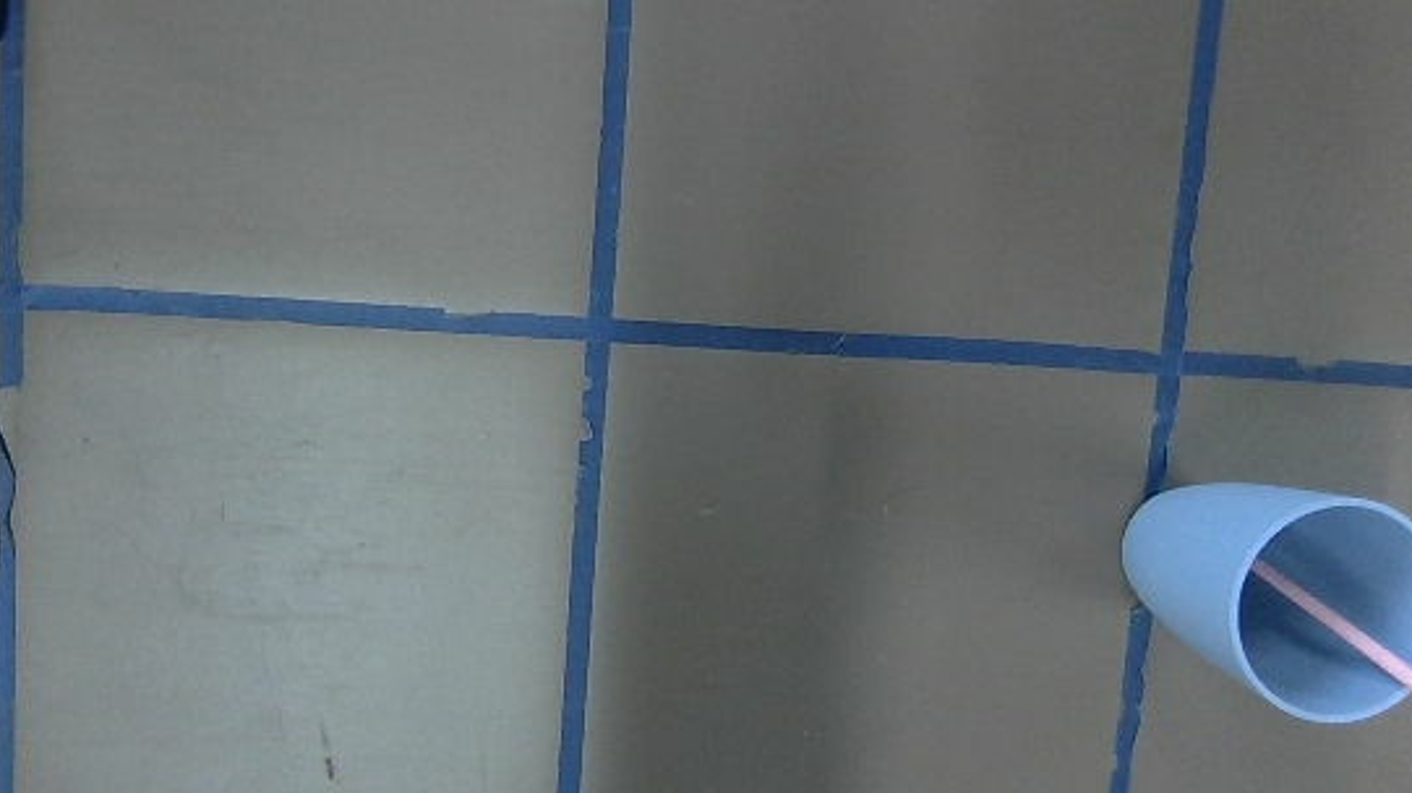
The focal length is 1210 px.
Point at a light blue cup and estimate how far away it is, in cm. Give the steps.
Pixel: (1353, 551)
Edges: (1276, 489), (1276, 703)
Size in pixels = 703 - 489 = 214 px
True size ≈ 7.7 cm
Distance from the camera = focal length * true size / size in pixels = 1210 * 7.7 / 214 = 43.5 cm
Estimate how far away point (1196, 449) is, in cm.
51.6
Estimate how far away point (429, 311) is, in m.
0.50
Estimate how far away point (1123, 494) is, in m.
0.52
